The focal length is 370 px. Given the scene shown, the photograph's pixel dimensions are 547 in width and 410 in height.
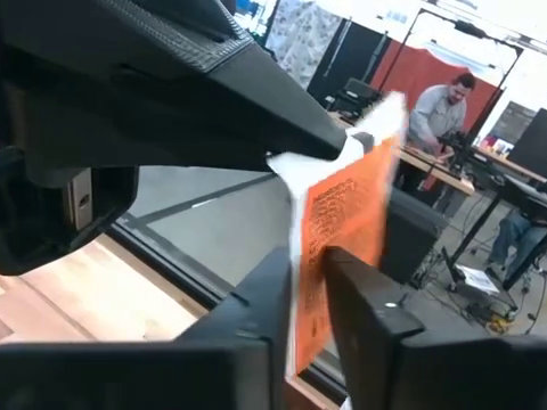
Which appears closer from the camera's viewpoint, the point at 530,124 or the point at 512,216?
the point at 530,124

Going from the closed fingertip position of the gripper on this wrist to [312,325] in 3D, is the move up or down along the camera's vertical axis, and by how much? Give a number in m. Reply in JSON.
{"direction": "down", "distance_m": 0.019}

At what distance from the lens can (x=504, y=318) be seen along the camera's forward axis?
2.983 m

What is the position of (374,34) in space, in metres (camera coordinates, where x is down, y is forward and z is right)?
(-1.773, 3.811, 1.049)

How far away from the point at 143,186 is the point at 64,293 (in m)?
2.129

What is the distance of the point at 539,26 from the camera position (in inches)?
143.96

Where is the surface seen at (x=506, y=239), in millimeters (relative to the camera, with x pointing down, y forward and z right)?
(315, 3312, 2115)

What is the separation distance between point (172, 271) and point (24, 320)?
7.17 inches

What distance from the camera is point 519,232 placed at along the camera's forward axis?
3.249 metres

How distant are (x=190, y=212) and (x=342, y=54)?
2618mm

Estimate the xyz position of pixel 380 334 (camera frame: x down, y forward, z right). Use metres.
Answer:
(0.024, 0.067, 0.019)

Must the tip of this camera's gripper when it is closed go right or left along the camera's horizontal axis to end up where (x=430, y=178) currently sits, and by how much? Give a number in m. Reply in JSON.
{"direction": "right", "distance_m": 1.222}

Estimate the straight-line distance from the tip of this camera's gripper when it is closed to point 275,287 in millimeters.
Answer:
34

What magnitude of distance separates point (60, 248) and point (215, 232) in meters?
2.222

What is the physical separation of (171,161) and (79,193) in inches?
2.59

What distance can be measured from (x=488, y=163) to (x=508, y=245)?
832 millimetres

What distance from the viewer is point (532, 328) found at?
2954mm

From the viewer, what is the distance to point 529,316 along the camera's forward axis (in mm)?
3144

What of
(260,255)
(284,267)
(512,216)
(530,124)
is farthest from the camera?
(512,216)

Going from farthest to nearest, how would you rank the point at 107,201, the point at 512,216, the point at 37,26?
the point at 512,216 → the point at 107,201 → the point at 37,26

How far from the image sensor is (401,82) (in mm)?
3637

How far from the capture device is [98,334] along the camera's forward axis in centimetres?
40.4

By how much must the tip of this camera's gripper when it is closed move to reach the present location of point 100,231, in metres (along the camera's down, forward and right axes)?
(-0.006, 0.051, -0.086)

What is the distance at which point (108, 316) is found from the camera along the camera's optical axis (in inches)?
16.94

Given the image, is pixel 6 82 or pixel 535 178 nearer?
pixel 6 82

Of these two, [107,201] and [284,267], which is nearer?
[284,267]

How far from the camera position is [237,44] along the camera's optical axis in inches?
3.49
